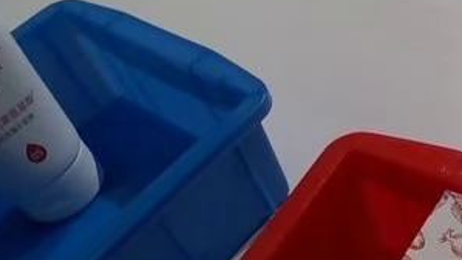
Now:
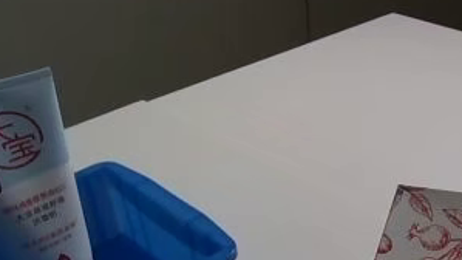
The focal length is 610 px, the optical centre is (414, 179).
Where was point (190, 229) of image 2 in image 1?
[197, 76]
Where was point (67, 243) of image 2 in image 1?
[30, 128]
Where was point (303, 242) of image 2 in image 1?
[360, 64]
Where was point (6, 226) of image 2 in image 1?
out of view
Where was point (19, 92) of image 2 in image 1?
out of view
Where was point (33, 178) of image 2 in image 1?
out of view
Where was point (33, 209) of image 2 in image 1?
out of view
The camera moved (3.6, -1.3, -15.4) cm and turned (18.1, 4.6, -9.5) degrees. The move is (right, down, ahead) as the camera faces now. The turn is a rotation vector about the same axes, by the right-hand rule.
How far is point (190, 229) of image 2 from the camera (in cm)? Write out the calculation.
Same point in image 1: (197, 76)
Lens distortion: small
Without the rotation = (197, 76) rotated by (-18.1, -4.6, 9.5) degrees = (148, 230)
Shift in x = 148 − 190 = -42 px
Pixels from centre = 148 − 414 = -266 px
Depth = (focal length × move right − pixels from centre × move ahead) / shift = (610 × 3.6 − (-266) × (-15.4)) / (-42) = (2196 − 4096.4) / (-42) = -1900.4 / (-42) = 45.2 cm
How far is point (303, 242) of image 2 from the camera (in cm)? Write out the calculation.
Same point in image 1: (360, 64)
Lens distortion: small
Without the rotation = (360, 64) rotated by (-18.1, -4.6, 9.5) degrees = (315, 246)
Shift in x = 315 − 303 = 12 px
Pixels from centre = 315 − 414 = -99 px
Depth = (focal length × move right − pixels from centre × move ahead) / shift = (610 × 3.6 − (-99) × (-15.4)) / 12 = (2196 − 1524.6) / 12 = 671.4 / 12 = 55.9 cm
